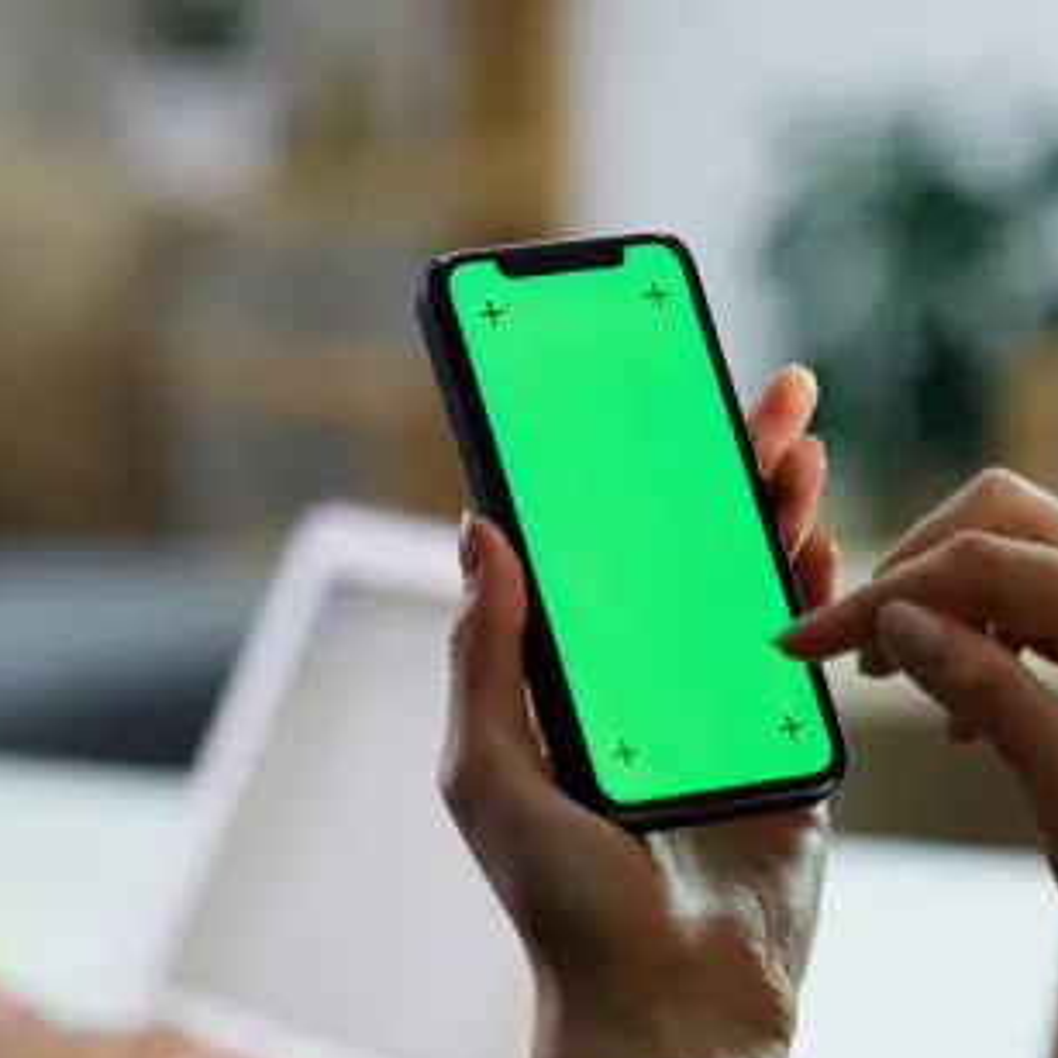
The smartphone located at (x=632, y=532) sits 43.5 inches from the camera.
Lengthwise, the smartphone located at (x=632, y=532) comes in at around 5.9 inches.
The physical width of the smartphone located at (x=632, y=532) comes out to 2.4 inches.
